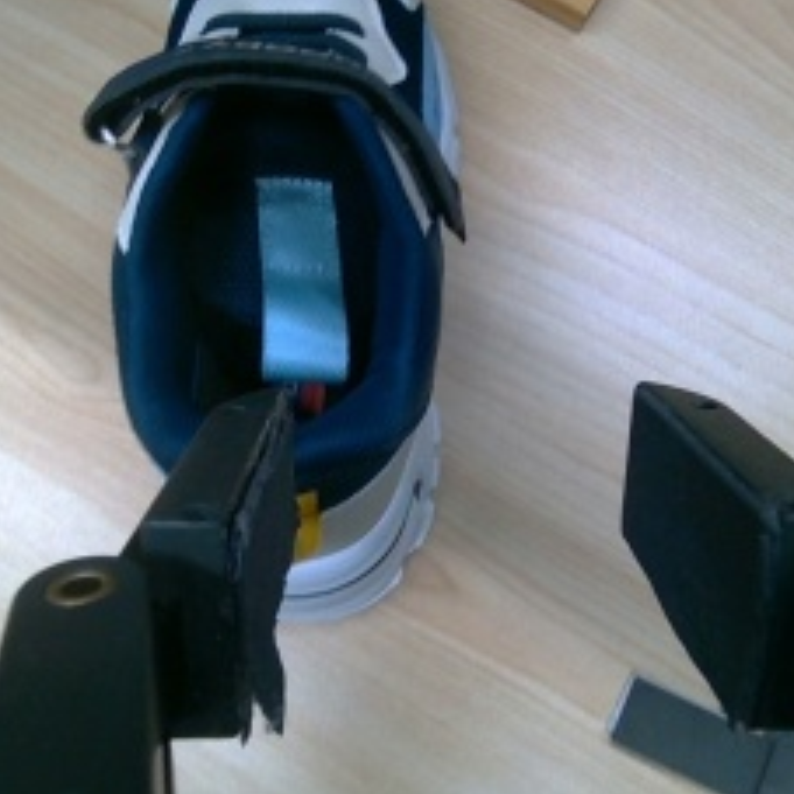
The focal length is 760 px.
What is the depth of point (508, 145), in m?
0.260
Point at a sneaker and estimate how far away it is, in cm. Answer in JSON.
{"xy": [278, 124], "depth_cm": 19.9}
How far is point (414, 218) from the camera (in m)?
0.162
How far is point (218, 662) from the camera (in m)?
0.073
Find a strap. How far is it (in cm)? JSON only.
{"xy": [215, 64], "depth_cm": 15.6}
